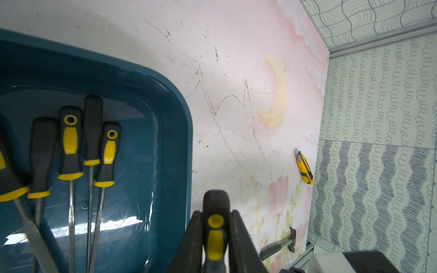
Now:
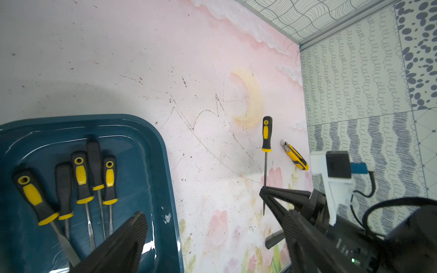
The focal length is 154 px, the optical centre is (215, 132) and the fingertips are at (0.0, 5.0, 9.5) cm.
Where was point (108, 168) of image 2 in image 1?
[109, 139]
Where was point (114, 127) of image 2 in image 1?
[125, 85]
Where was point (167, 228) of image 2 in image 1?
[171, 226]
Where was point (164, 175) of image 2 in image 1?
[183, 164]
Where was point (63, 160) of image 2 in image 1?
[47, 114]
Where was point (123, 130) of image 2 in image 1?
[136, 92]
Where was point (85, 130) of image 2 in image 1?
[87, 79]
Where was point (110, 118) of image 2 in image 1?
[127, 68]
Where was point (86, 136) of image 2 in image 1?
[86, 88]
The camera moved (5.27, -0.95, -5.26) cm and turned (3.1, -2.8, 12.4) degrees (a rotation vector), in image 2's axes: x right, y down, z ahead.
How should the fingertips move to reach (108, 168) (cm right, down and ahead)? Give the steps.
Match in image 1: (109, 139)
Lens distortion: small
Without the rotation = (109, 139) rotated by (-3.1, 2.8, -12.4) degrees = (124, 168)
Parallax in x = 124 - 108 = 16 px
Pixels from centre = 124 - 215 = -91 px
Depth = (focal length * move right - pixels from centre * move ahead) / parallax = (154 * 5.27 - (-91) * (-5.26)) / 16 = (811.58 - 478.66) / 16 = 332.92 / 16 = 20.8 cm
Right of the camera: about -14.5 cm
Down from the camera: about 4.6 cm
Offset = (right, down, depth) - fingertips = (-14.5, 4.6, 20.8) - (0.0, 5.0, 9.5) = (-14.5, -0.4, 11.3) cm
Between the fingers? no
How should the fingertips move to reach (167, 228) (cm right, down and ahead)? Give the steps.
Match in image 1: (171, 226)
Lens distortion: small
Without the rotation = (171, 226) rotated by (-3.1, 2.8, -12.4) degrees = (200, 244)
Parallax in x = 200 - 167 = 33 px
Pixels from centre = 200 - 215 = -15 px
Depth = (focal length * move right - pixels from centre * move ahead) / parallax = (154 * 5.27 - (-15) * (-5.26)) / 33 = (811.58 - 78.9) / 33 = 732.68 / 33 = 22.2 cm
Right of the camera: about -6.9 cm
Down from the camera: about 12.9 cm
Offset = (right, down, depth) - fingertips = (-6.9, 12.9, 22.2) - (0.0, 5.0, 9.5) = (-6.9, 7.9, 12.7) cm
Between the fingers? no
